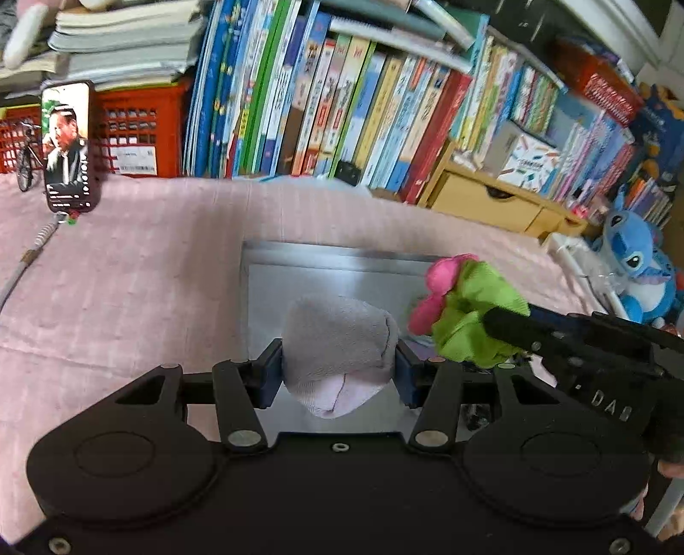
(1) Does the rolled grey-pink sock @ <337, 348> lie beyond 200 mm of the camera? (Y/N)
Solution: N
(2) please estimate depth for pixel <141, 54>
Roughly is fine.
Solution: 235 mm, roughly.
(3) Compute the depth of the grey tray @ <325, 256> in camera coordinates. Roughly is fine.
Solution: Depth: 330 mm.
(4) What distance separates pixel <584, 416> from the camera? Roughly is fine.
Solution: Somewhere near 54 mm.
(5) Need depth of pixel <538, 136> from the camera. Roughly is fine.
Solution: The depth is 429 mm.
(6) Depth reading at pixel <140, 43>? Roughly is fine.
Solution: It's 225 mm away.
